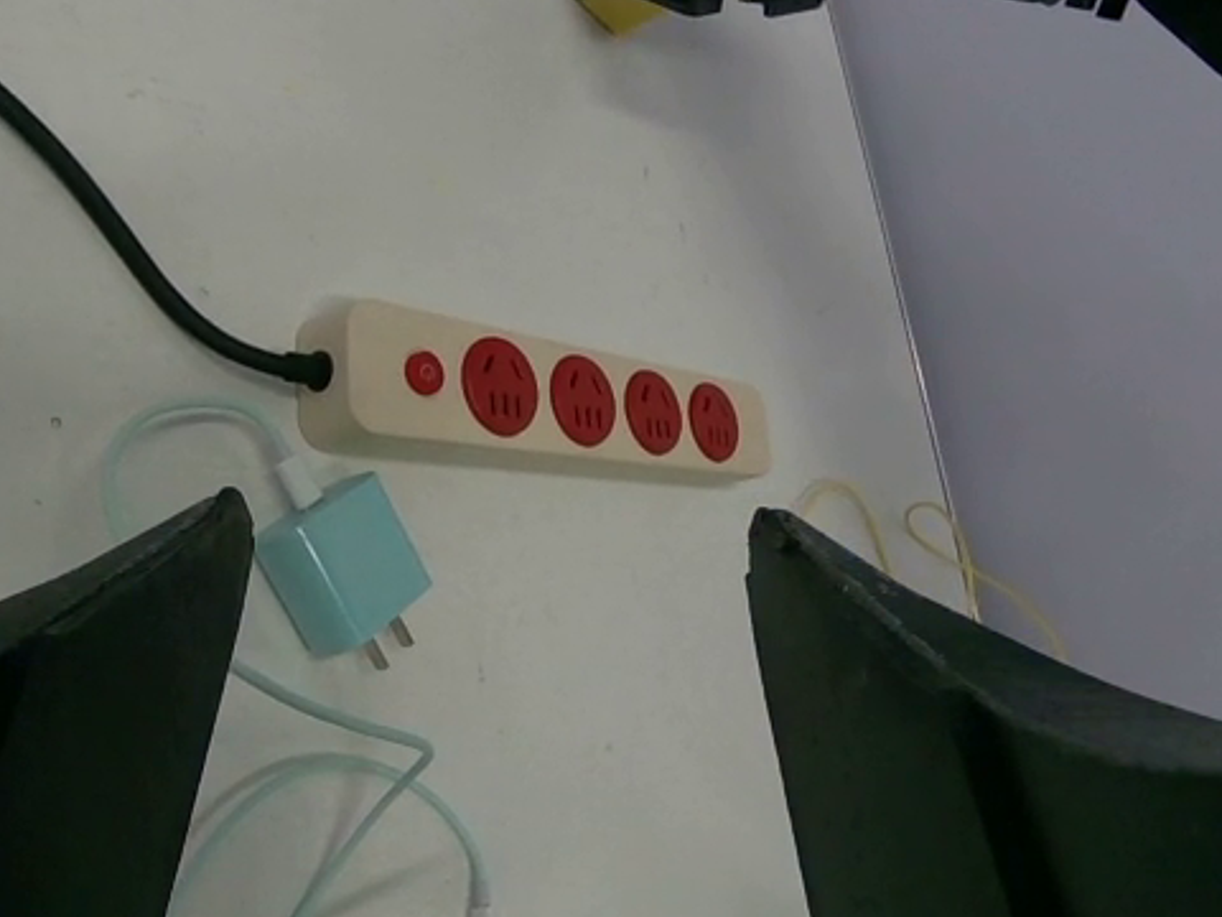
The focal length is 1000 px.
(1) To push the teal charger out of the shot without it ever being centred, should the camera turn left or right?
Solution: right
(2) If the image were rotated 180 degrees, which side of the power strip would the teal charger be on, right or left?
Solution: right
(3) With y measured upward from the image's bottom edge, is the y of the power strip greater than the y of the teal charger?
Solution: yes
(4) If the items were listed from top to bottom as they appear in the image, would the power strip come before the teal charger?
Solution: yes
